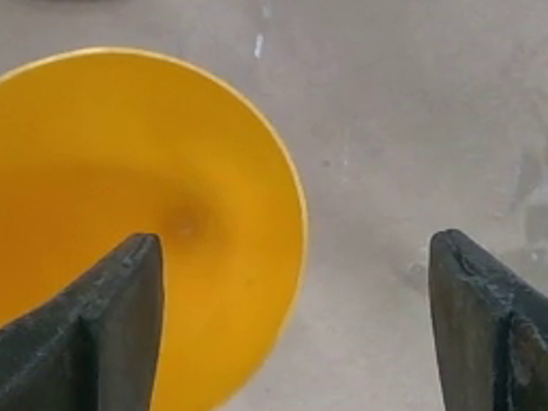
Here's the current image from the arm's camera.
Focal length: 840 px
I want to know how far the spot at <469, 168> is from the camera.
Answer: From the lens, the spot at <469, 168> is about 33.0 cm away.
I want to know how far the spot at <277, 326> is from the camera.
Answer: The distance between the lens and the spot at <277, 326> is 16.9 cm.
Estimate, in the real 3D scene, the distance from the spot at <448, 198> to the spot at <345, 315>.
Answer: A string stretched from the spot at <448, 198> to the spot at <345, 315> would measure 6.1 cm.
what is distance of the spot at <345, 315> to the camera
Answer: Seen from the camera, the spot at <345, 315> lies at a depth of 33.3 cm.
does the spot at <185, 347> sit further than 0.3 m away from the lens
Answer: No
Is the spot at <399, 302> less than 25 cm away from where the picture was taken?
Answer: No
